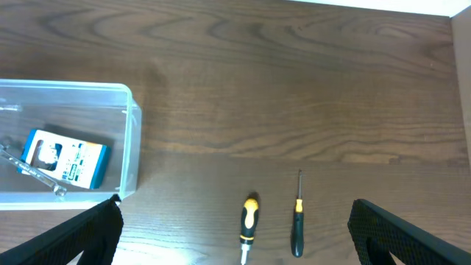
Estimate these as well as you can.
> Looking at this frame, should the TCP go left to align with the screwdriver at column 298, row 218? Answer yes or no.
No
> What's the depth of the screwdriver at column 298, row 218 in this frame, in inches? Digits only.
17.1
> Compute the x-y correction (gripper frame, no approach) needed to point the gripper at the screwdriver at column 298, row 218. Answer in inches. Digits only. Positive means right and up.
(4.6, -10.0)
